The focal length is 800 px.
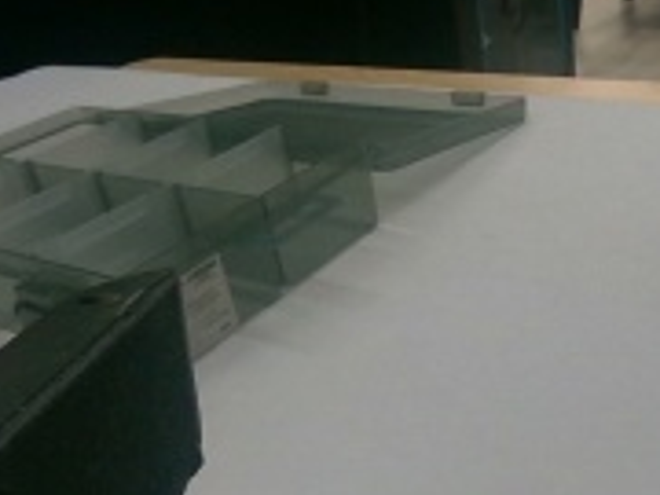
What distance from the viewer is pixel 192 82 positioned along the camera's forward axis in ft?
2.149

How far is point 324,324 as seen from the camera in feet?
0.957

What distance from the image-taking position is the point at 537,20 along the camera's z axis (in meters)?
1.974

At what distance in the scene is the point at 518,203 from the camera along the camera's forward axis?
13.77 inches

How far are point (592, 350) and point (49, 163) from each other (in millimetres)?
271

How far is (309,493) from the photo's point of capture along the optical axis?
0.699 feet

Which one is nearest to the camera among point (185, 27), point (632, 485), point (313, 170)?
point (632, 485)

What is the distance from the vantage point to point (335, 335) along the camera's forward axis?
0.283m

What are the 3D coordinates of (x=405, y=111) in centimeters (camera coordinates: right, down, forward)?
(4.6, -7.9, 47.5)

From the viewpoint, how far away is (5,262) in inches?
11.56

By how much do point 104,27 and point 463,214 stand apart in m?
0.779

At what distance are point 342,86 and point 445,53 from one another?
1195 mm

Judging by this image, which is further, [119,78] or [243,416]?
[119,78]

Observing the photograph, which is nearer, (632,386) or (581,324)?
(632,386)

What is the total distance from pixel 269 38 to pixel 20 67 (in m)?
0.402

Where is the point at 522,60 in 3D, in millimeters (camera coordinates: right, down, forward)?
(472, -455, 1936)

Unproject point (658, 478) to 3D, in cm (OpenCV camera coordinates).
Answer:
(8.2, 5.8, 18.6)

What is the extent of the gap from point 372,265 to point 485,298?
0.058 metres

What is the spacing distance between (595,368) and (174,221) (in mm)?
176

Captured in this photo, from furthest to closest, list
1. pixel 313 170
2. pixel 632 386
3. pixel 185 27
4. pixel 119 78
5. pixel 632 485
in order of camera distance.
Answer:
pixel 185 27 > pixel 119 78 > pixel 313 170 > pixel 632 386 > pixel 632 485

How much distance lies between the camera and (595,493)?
0.187 metres

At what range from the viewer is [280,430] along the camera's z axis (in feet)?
0.786

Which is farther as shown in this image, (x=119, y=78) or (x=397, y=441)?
(x=119, y=78)
